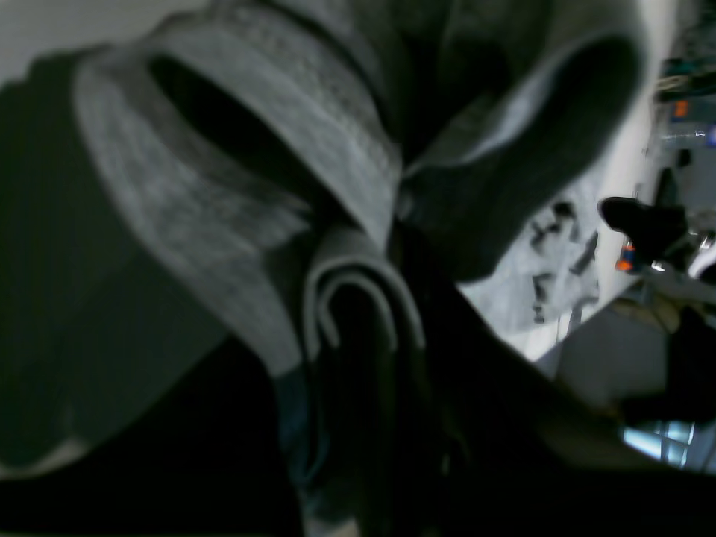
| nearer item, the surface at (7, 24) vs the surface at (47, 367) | The surface at (7, 24) |
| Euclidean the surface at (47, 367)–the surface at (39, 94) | 8.3 cm |
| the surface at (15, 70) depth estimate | 10.7 cm |
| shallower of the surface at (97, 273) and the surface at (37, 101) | The surface at (37, 101) |
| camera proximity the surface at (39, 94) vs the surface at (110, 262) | The surface at (39, 94) |
